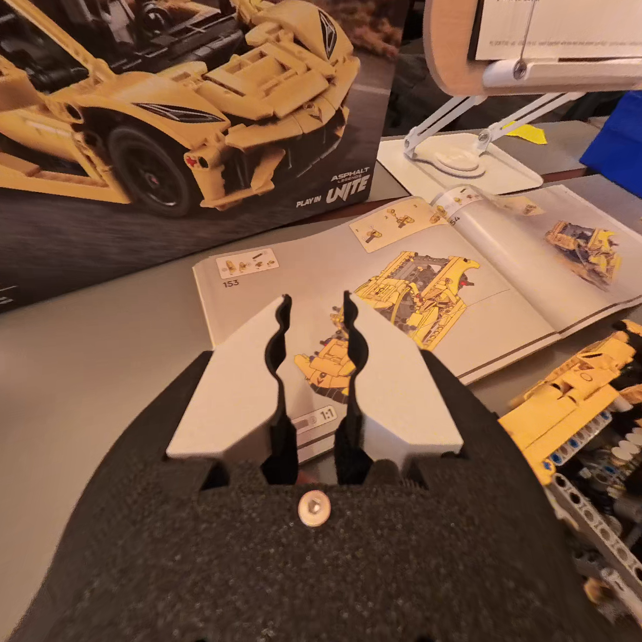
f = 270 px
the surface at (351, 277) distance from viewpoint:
25.1 centimeters
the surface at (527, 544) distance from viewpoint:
4.9 centimeters
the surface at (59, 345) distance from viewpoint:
19.6 centimeters
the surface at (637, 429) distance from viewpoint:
16.0 centimeters
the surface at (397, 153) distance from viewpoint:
40.3 centimeters
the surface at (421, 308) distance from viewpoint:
23.1 centimeters
